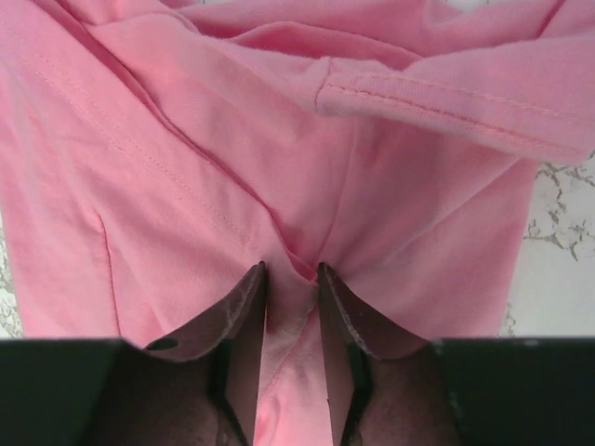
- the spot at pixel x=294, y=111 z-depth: 0.129 metres
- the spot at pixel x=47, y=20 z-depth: 0.132 metres
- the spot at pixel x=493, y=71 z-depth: 0.092 metres
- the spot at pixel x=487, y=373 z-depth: 0.032 metres
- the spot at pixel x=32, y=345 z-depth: 0.034 metres
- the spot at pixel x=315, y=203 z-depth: 0.138 metres
